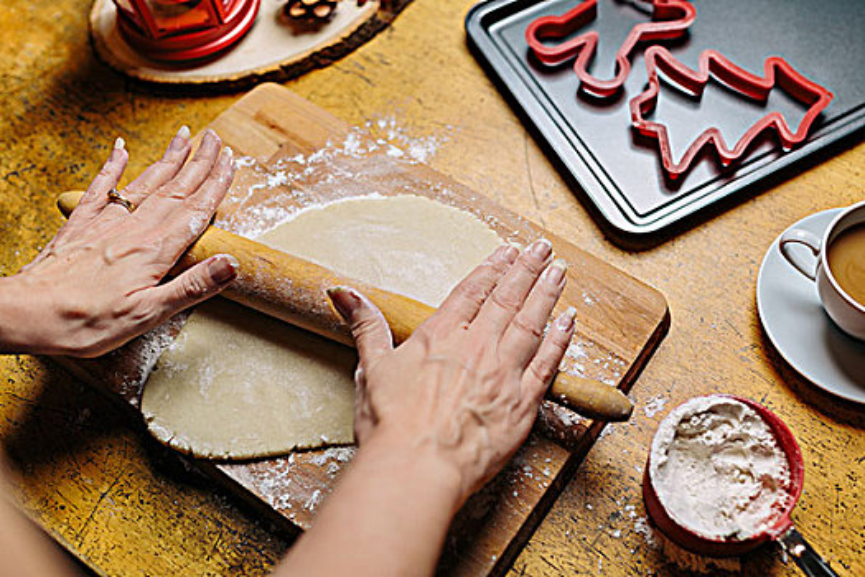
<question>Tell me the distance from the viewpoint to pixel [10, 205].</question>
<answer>744 mm</answer>
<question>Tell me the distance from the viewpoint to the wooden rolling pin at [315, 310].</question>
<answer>593 mm</answer>
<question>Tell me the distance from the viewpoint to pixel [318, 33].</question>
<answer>800 mm</answer>
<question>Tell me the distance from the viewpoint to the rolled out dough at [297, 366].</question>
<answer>611 mm</answer>
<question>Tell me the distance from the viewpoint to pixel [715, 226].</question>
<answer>686 mm</answer>
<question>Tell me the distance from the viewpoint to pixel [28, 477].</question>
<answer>614 mm</answer>
